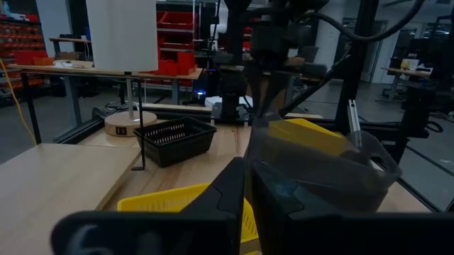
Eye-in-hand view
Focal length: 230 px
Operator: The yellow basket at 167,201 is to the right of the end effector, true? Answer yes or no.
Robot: no
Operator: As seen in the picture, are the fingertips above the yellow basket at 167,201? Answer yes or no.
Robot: Yes.
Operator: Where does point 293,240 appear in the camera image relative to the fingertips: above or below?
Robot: Point 293,240 appears below the fingertips in the camera image.
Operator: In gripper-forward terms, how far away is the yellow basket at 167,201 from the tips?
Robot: 15.9 centimetres forward.
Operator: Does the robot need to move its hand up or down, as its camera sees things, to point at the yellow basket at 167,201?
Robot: Head down to aim at the yellow basket at 167,201.
